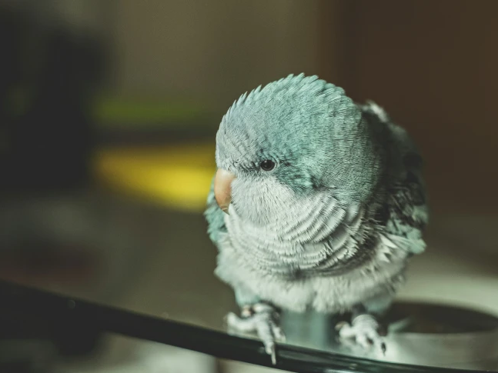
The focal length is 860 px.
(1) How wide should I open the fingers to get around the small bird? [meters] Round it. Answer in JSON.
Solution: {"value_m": 0.09}
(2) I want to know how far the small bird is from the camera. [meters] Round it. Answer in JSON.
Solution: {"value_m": 0.34}
